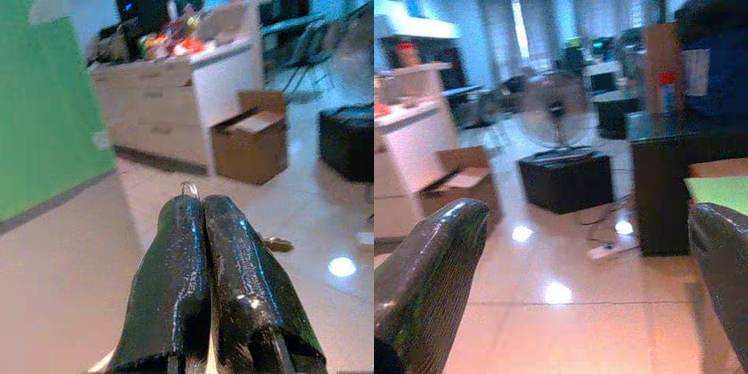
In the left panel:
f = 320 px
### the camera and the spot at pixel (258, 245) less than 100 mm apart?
Yep

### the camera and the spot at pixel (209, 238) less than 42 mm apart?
Nope

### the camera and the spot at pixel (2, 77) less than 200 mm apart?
Nope

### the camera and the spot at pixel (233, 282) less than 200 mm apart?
Yep

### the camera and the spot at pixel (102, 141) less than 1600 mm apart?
Yep

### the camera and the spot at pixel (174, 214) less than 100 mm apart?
Yep

